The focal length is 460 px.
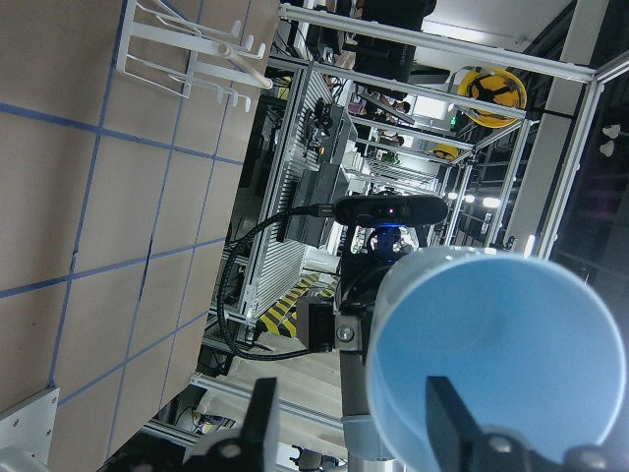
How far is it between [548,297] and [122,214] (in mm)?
780

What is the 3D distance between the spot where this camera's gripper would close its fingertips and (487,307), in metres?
0.10

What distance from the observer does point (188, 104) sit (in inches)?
37.80

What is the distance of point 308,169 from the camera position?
2.28 meters

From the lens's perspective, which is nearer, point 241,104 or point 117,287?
point 117,287

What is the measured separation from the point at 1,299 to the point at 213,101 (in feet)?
2.11

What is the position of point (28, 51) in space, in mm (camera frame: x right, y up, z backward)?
(-344, 221, -538)

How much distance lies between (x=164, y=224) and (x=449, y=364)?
872mm

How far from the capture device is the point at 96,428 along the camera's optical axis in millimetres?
959

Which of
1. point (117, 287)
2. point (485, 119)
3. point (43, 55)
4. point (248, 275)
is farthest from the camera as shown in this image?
point (248, 275)

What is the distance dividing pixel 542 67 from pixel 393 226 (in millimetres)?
1046

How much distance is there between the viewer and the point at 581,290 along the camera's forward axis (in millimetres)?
197

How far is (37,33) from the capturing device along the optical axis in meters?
0.55

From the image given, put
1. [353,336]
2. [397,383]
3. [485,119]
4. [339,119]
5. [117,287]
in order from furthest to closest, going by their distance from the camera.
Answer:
1. [339,119]
2. [485,119]
3. [117,287]
4. [353,336]
5. [397,383]

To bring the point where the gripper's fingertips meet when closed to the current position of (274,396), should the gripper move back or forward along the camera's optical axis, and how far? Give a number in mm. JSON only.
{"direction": "back", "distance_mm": 19}

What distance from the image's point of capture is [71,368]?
0.81 metres

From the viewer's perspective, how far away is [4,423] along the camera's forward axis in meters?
0.66

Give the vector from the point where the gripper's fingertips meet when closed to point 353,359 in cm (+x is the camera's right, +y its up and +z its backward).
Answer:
(2.4, -6.4, -29.7)

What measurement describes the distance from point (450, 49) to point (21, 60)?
1024 mm

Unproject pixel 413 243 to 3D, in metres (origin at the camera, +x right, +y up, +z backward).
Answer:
(0.078, -0.004, -0.370)

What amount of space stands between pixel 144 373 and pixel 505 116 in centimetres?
150.2

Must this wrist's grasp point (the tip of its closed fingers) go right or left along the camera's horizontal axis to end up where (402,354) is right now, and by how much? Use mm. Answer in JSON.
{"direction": "right", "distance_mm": 32}

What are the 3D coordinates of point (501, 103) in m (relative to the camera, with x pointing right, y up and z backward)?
(0.744, 0.542, -1.839)

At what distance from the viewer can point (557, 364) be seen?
21.4 centimetres

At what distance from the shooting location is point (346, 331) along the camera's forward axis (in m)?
0.35

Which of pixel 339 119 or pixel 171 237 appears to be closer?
pixel 171 237
